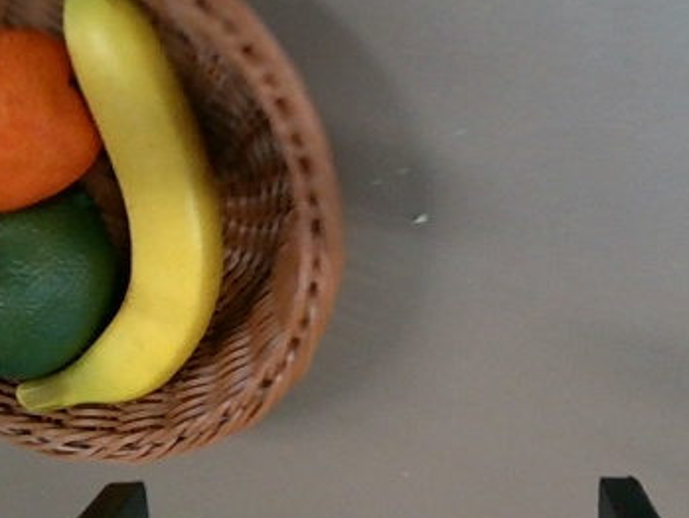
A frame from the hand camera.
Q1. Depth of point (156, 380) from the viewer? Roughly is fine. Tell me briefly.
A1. About 14 inches from the camera.

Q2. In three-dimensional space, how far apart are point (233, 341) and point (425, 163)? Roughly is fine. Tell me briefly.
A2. Straight line: 5 inches.

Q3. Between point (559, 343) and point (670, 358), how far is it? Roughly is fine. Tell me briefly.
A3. I get 2 inches.

